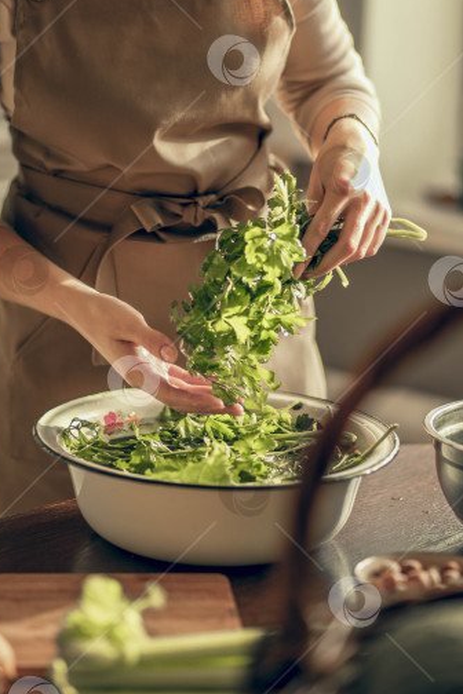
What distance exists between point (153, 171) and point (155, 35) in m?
0.18

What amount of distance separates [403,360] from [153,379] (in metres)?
0.47

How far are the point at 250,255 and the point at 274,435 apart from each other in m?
0.20

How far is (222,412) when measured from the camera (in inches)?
45.8

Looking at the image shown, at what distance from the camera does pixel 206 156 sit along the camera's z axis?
1485 millimetres

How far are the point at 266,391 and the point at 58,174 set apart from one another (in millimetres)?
484

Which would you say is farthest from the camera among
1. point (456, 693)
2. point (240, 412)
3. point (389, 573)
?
point (240, 412)

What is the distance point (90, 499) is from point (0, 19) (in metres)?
0.68

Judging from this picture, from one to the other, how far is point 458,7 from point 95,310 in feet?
6.54

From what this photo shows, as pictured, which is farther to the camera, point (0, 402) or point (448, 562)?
point (0, 402)

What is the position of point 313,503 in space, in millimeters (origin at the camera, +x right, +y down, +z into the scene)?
(57, 109, 745)

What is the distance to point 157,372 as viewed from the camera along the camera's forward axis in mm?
1166

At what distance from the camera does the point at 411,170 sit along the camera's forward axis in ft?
9.69

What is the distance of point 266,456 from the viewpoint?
1.12 meters

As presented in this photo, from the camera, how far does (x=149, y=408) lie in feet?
4.03

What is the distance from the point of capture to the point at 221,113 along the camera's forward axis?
4.82 ft

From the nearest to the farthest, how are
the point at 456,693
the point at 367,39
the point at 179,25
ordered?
the point at 456,693, the point at 179,25, the point at 367,39

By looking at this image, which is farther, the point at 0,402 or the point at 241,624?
the point at 0,402

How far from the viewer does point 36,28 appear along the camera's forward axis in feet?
4.51

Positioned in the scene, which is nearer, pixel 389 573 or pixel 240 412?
pixel 389 573

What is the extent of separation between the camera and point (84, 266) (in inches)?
59.3

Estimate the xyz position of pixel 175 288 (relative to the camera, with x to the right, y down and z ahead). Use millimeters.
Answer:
(-79, -83, 1503)

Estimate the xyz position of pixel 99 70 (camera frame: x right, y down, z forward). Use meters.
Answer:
(-0.18, -0.37, 1.41)
